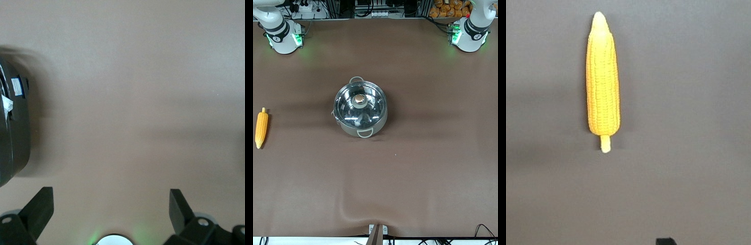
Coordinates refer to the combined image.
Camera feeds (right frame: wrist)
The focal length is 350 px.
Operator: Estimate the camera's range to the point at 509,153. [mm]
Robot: 556
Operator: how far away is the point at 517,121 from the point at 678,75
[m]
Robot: 0.265
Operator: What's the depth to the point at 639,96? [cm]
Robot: 55.8
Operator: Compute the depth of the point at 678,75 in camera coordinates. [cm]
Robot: 55.6
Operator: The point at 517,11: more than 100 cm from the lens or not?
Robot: no
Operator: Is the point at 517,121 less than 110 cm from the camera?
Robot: yes
